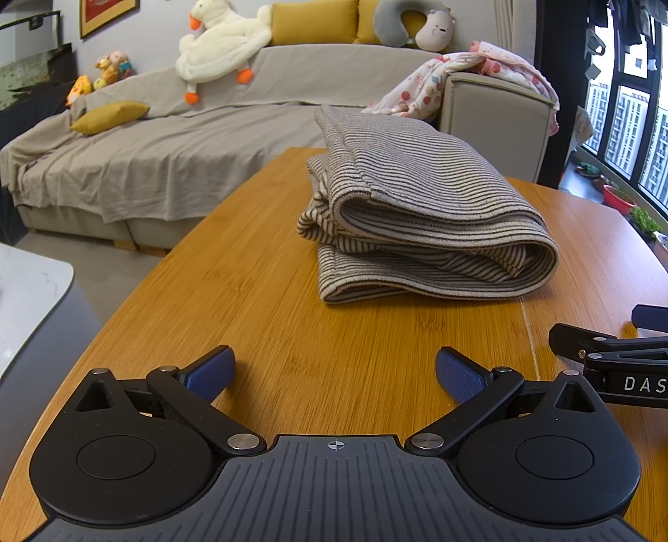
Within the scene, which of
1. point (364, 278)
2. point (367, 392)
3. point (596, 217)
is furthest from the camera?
point (596, 217)

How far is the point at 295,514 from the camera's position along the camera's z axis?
0.04 meters

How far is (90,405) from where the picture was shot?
6.6 centimetres

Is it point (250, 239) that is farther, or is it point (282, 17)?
point (282, 17)

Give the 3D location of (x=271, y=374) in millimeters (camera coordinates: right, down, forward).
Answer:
(-32, 49, 148)

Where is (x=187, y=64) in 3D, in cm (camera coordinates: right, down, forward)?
(-67.0, -96.1, 106.2)

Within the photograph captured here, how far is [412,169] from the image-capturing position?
17.7 cm

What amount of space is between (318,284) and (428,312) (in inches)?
2.65

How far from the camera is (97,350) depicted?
149 millimetres

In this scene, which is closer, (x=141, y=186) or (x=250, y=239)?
(x=250, y=239)

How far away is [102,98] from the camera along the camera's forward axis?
1.26m

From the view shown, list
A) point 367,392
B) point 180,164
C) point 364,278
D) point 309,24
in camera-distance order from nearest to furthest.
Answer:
point 367,392, point 364,278, point 180,164, point 309,24

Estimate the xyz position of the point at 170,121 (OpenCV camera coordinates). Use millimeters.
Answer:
(-672, -631, 1038)

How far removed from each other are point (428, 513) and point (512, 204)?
179 millimetres

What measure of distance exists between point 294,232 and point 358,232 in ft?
0.33

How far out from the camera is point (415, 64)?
0.96 meters

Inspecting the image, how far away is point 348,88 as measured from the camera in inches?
41.97

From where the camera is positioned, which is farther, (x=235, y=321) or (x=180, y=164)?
(x=180, y=164)

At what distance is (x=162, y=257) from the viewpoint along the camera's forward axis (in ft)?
3.38

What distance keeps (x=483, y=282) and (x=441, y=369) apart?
3.09 inches

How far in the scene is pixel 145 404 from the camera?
81mm

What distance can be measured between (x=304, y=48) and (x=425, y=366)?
1.31 meters

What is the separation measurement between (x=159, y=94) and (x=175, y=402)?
67.55 inches
